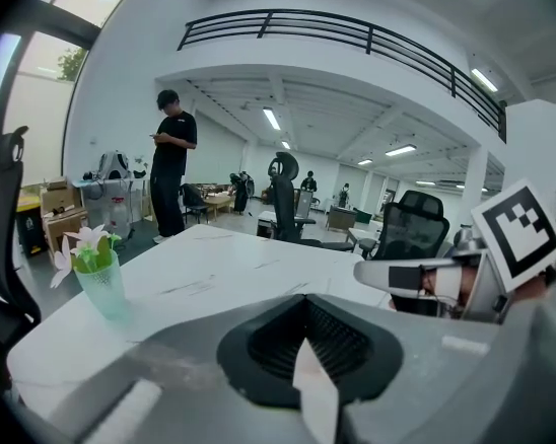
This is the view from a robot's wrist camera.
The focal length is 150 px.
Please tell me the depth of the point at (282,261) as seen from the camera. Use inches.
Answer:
The depth is 20.2 in.
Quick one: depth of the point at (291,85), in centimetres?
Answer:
The point at (291,85) sits about 198.7 cm away.
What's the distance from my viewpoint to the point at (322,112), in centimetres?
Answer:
The point at (322,112) sits about 264.4 cm away.
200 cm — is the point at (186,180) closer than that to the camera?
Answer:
No.
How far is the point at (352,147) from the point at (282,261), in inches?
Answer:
I'd say 178.9 in.
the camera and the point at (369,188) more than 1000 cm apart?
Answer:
No.
